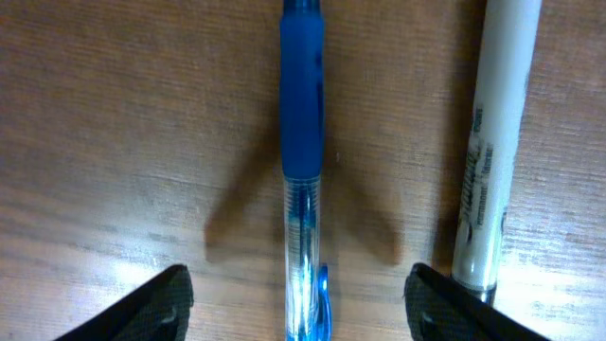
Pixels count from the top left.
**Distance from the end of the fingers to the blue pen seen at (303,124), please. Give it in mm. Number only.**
49

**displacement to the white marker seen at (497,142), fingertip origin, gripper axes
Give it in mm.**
51 to the right, 44 up and 3 forward

